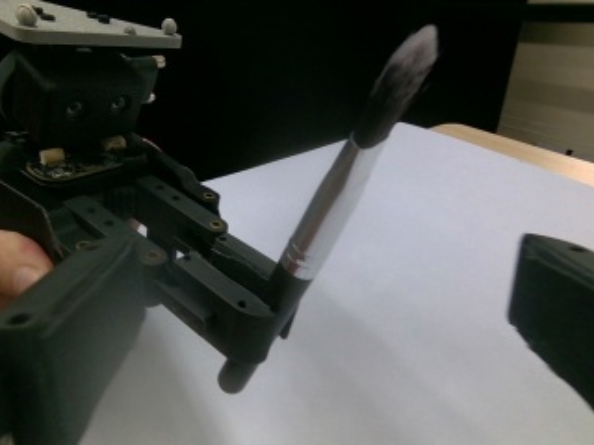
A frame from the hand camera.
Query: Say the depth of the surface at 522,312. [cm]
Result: approximately 8.9cm
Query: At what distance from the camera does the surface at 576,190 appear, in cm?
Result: approximately 38.4cm
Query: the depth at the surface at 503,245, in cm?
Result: approximately 32.2cm
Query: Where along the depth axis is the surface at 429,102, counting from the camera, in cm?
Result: approximately 129.5cm
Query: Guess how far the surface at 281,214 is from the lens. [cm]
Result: approximately 39.3cm
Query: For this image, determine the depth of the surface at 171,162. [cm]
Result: approximately 18.7cm
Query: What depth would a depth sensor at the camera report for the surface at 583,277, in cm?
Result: approximately 7.4cm
